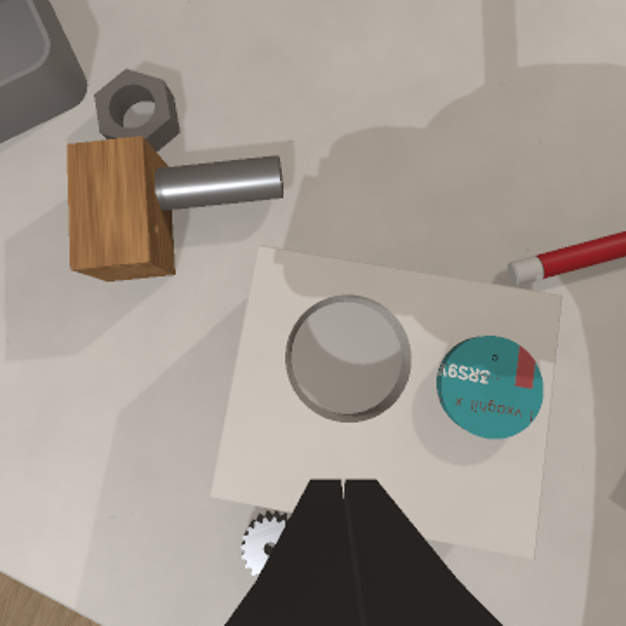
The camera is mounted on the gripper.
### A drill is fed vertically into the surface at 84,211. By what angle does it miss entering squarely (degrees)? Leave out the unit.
0

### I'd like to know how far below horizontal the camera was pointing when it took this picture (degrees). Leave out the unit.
85

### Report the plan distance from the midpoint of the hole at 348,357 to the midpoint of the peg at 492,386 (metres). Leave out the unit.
0.05

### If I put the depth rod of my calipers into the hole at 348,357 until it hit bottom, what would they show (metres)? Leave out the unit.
0.03

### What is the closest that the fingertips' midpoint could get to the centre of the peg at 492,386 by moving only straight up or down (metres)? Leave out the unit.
0.06

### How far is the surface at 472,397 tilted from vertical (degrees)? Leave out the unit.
90

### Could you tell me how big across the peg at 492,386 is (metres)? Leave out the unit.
0.04

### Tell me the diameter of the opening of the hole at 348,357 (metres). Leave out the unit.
0.05

